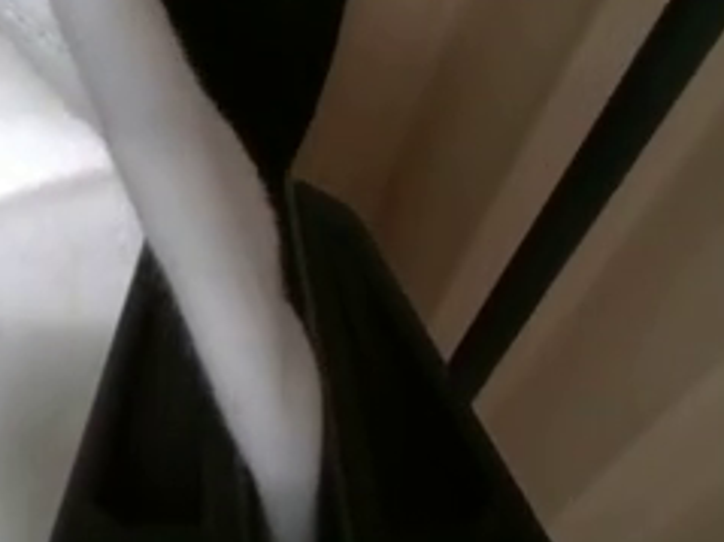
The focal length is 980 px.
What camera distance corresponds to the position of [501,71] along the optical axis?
79.4cm

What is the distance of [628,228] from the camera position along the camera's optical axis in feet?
2.857

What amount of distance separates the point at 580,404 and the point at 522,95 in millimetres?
381

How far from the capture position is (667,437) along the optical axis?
1.046 metres

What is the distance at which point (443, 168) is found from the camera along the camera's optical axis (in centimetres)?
88.6

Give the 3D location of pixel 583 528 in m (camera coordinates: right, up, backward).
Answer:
(0.249, -0.298, -1.200)

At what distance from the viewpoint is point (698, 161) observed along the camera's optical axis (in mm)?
805

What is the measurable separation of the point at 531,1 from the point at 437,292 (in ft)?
1.134

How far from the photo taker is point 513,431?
112.3 cm

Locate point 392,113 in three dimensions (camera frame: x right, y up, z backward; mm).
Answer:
(23, 135, -858)

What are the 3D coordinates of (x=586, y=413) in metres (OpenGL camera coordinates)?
(0.223, -0.146, -1.061)

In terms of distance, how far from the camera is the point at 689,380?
3.196ft

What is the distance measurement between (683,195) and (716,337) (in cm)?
16.1

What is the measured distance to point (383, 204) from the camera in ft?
3.090

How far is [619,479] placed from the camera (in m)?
1.124
